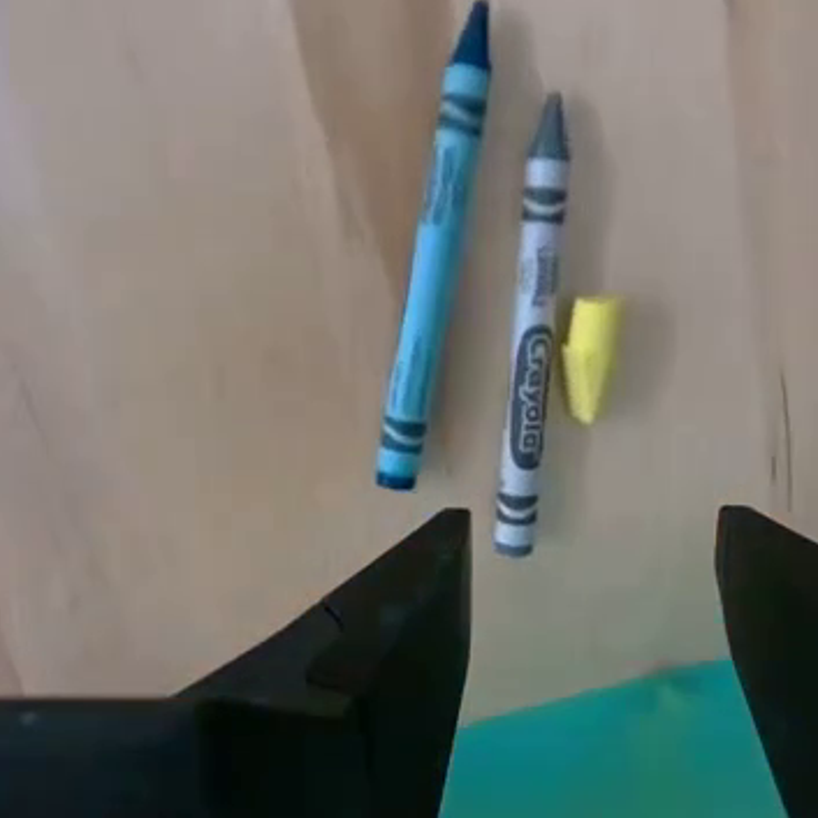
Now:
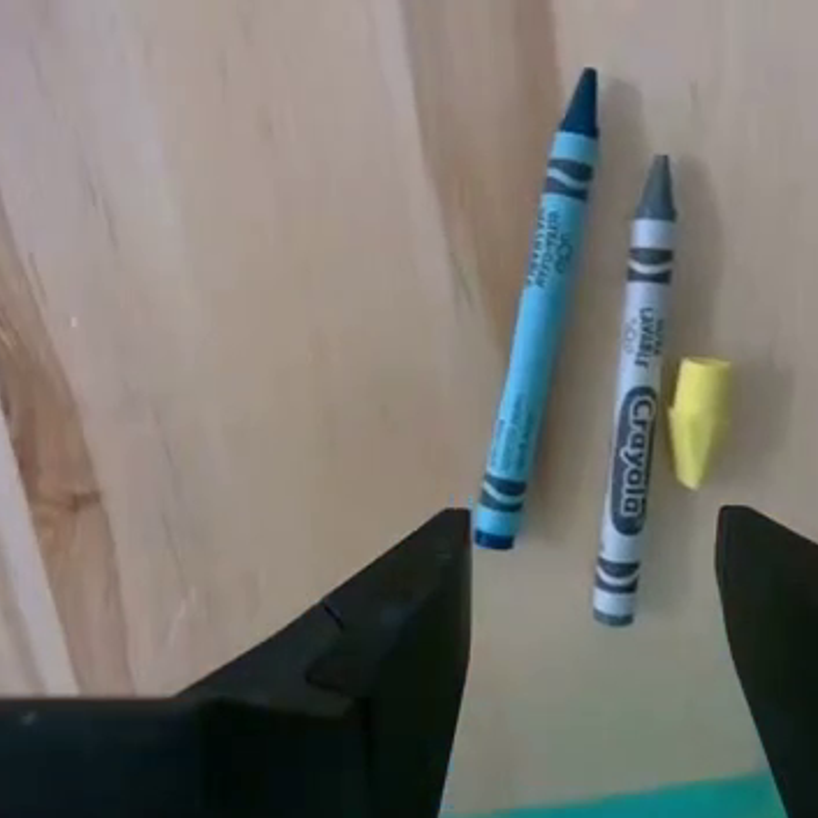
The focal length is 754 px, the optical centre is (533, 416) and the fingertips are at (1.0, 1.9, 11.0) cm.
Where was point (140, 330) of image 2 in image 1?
out of view
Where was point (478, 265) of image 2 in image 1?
[369, 203]
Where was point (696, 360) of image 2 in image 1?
[588, 298]
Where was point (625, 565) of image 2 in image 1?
[525, 498]
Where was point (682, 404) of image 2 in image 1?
[576, 342]
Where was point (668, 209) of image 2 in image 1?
[561, 148]
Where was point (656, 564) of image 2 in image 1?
[551, 492]
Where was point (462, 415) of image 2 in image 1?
[354, 358]
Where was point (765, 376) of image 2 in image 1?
[650, 312]
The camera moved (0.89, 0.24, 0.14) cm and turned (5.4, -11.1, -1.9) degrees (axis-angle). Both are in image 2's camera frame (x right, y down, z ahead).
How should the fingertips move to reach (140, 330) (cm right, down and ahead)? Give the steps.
In image 1: out of view, so can't triangulate
Depth: about 14.8 cm
Right of the camera = (x - centre x) * depth / focal length = (140 - 533) * 14.8 / 754 = -7.7 cm
Down from the camera = (y - centre y) * depth / focal length = (330 - 416) * 14.8 / 754 = -1.7 cm
Offset = (right, down, depth) - fingertips = (-7.7, -1.7, 14.8) - (1.0, 1.9, 11.0) = (-8.7, -3.6, 3.8) cm
Between the fingers? no
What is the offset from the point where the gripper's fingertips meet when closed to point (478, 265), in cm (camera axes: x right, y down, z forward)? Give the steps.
In image 1: (369, 203)
Lens distortion: small
Corrected for the turn = (369, 203) rotated by (-5.4, 11.1, 1.9) degrees = (525, 279)
Shift in x = 525 - 478 = 47 px
Pixels from centre = 525 - 533 = -8 px
Depth = (focal length * move right - pixels from centre * move ahead) / shift = (754 * 0.89 - (-8) * 0.14) / 47 = (671.06 - (-1.12)) / 47 = 672.18 / 47 = 14.3 cm
Right of the camera = (x - centre x) * depth / focal length = (478 - 533) * 14.3 / 754 = -1.0 cm
Down from the camera = (y - centre y) * depth / focal length = (265 - 416) * 14.3 / 754 = -2.9 cm
Offset = (right, down, depth) - fingertips = (-1.0, -2.9, 14.3) - (1.0, 1.9, 11.0) = (-2.0, -4.8, 3.3) cm
Between the fingers? no
